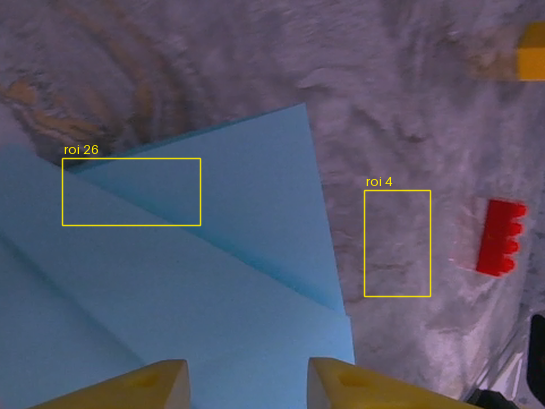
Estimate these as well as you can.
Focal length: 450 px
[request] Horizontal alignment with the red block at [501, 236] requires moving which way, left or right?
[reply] Easy: right.
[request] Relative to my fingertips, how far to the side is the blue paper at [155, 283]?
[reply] Approximately 0.9 inches left.
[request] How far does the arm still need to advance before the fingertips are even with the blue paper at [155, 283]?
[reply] That'd be 1.0 inches.
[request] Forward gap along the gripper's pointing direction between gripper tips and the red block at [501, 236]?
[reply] The red block at [501, 236] is 10.1 inches ahead.
